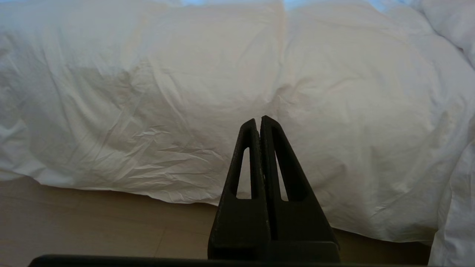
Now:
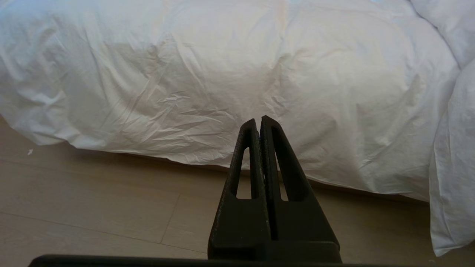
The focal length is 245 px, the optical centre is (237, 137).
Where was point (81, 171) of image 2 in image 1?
[54, 202]
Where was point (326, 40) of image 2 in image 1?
[333, 67]
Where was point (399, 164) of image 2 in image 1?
[418, 213]
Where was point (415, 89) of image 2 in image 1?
[442, 129]
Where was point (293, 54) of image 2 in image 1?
[294, 85]
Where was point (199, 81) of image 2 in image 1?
[180, 116]
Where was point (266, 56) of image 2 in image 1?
[261, 86]
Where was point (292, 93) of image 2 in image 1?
[293, 131]
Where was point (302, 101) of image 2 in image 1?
[304, 141]
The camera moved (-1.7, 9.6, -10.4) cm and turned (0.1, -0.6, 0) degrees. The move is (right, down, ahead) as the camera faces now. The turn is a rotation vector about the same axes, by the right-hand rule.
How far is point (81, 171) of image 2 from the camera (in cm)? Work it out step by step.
In image 1: (54, 202)
Lens distortion: small
With the camera's turn undone = (54, 202) rotated by (-0.1, 0.6, 0) degrees = (58, 202)
Shift in y = 202 - 171 = 31 px
Pixels from centre = 202 - 137 = 65 px
Depth = (focal length * move down - pixels from centre * move ahead) / shift = (245 * 9.6 - 65 * (-10.4)) / 31 = (2352 - (-676)) / 31 = 3028 / 31 = 97.7 cm
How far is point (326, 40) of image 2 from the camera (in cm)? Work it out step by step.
In image 1: (333, 67)
Lens distortion: small
With the camera's turn undone = (333, 67) rotated by (-0.1, 0.6, 0) degrees = (336, 67)
Shift in y = 67 - 40 = 27 px
Pixels from centre = 67 - 137 = -70 px
Depth = (focal length * move down - pixels from centre * move ahead) / shift = (245 * 9.6 - (-70) * (-10.4)) / 27 = (2352 - 728) / 27 = 1624 / 27 = 60.1 cm
